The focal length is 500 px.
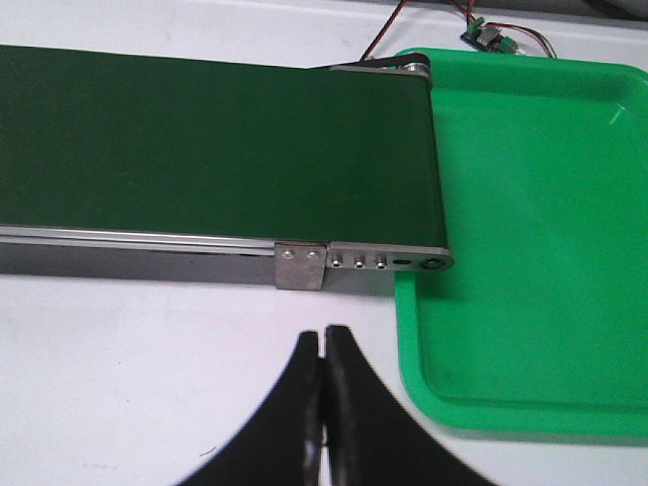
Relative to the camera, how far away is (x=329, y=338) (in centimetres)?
10.7

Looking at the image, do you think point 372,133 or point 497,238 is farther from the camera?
point 497,238

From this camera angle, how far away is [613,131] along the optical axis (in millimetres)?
462

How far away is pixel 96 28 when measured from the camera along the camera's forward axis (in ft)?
1.576

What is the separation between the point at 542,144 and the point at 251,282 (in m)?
0.286

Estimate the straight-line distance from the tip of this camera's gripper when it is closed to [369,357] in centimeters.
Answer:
23.5

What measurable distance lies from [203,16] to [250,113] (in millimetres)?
211

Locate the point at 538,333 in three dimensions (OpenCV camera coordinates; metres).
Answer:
(0.154, 0.072, 0.355)

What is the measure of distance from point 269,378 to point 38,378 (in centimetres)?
14.5

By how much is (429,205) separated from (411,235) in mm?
27

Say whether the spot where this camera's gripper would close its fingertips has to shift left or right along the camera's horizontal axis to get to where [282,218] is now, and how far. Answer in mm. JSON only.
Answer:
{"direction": "left", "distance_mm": 27}

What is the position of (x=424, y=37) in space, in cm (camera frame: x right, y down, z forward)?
(10.6, -19.7, 51.0)

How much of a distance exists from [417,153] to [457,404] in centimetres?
16.5

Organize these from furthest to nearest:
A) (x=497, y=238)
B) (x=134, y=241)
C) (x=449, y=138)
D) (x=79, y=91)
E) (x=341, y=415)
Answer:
(x=449, y=138)
(x=497, y=238)
(x=79, y=91)
(x=134, y=241)
(x=341, y=415)

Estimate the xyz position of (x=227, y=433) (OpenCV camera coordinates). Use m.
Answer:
(-0.058, 0.126, 0.312)

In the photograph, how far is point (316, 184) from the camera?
32.6 centimetres

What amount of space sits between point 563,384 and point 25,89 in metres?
0.415

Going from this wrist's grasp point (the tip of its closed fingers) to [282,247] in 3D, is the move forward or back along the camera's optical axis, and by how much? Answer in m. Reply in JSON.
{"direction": "forward", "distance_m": 0.189}

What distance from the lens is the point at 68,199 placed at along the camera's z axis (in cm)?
30.4

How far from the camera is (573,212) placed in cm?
41.2

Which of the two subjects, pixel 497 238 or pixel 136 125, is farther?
pixel 497 238

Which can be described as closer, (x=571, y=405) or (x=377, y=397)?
(x=377, y=397)

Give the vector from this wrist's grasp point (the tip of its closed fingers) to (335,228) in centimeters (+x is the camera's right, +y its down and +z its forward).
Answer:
(0.6, -3.4, 19.4)

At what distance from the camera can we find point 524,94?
18.64 inches

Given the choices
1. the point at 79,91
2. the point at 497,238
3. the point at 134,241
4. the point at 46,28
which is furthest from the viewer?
the point at 46,28

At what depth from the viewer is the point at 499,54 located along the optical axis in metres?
0.460

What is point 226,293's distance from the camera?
359 millimetres
